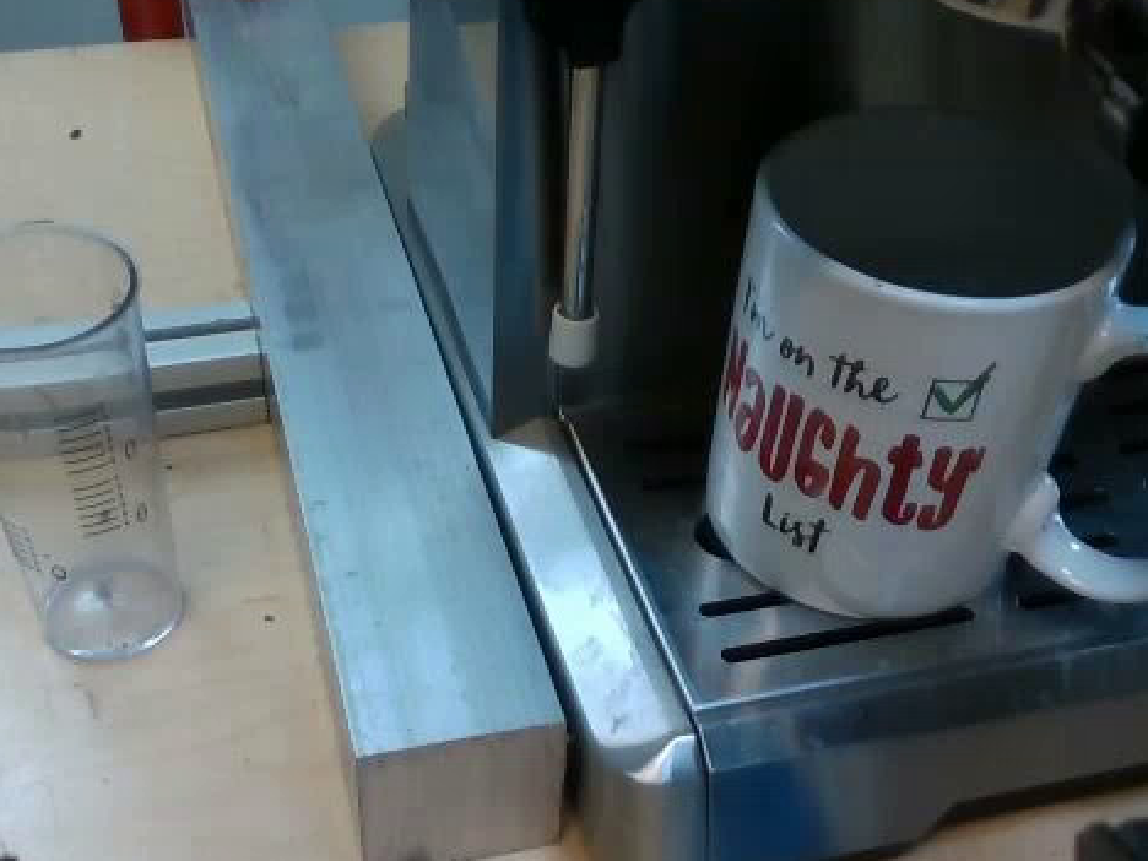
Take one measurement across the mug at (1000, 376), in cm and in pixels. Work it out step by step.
Actual span ≈ 10.9 cm
Edges: (962, 599), (1041, 137)
Span in the image = √((1041 - 962)² + (599 - 137)²) = 469 px
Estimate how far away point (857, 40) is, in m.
0.349
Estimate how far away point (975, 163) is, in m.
0.338
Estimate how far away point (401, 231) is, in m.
0.490
